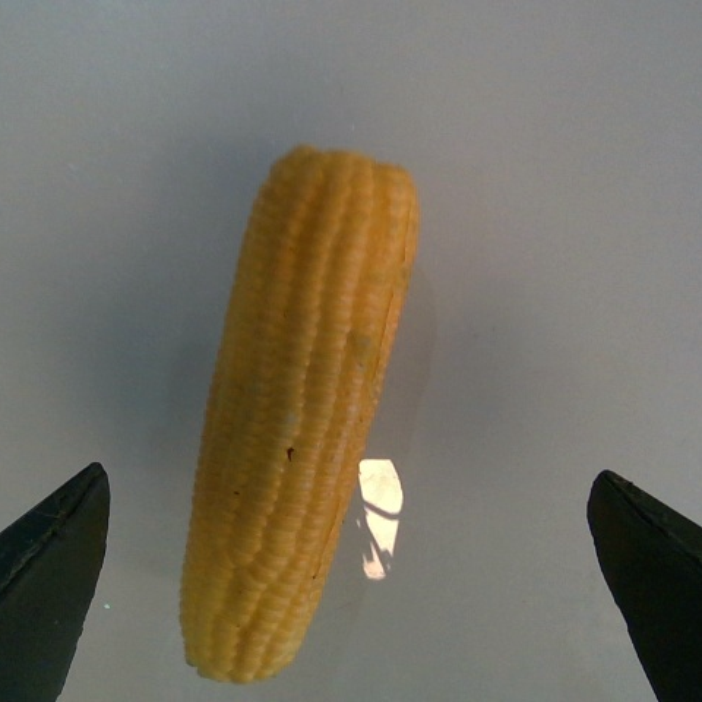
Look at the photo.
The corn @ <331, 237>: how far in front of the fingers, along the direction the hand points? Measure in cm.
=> 7.0
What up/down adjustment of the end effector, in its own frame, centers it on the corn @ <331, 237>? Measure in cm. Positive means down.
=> -2.1
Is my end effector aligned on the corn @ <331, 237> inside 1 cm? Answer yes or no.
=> No.
